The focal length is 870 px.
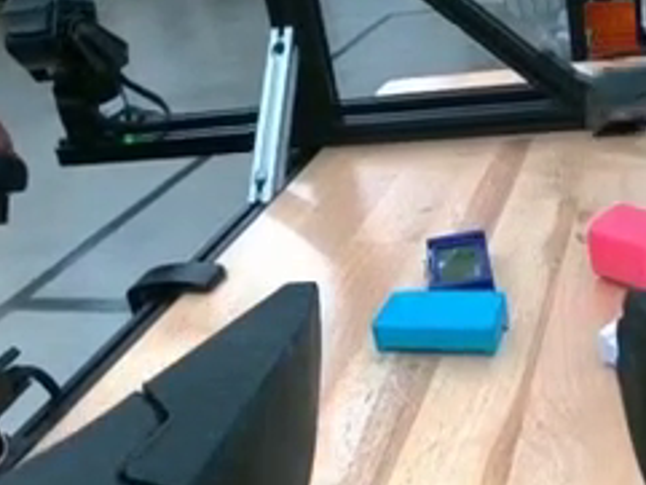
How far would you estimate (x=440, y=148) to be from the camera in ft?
2.228

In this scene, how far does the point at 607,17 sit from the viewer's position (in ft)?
8.135

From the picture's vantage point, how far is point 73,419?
0.448 metres

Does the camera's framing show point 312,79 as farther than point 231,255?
Yes

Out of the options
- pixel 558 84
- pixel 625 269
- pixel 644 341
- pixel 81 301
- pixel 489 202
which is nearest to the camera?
pixel 644 341

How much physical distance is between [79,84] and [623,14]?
2.041m

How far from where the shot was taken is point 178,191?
123.84 inches

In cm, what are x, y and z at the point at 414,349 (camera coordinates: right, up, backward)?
(4.6, -5.3, -43.5)

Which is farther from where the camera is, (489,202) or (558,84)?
(558,84)

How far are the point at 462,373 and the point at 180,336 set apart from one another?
0.564 ft

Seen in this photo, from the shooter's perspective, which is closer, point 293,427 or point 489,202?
point 293,427

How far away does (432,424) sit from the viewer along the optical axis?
38.2 centimetres

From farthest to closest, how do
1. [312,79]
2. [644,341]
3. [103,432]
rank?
[312,79] > [644,341] > [103,432]

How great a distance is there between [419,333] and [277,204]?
246mm

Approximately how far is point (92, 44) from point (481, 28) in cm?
35.7

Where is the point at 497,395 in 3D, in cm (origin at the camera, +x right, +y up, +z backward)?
(7.8, -6.7, -38.8)

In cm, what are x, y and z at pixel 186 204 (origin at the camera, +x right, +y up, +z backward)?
(-46.4, 13.5, -302.1)

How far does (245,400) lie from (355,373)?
35.9 centimetres

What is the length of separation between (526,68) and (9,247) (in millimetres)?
2642

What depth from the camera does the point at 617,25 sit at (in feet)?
8.080

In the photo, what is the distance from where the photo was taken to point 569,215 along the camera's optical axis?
530 mm

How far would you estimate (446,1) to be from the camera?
65.1cm

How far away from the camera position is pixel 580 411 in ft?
1.201
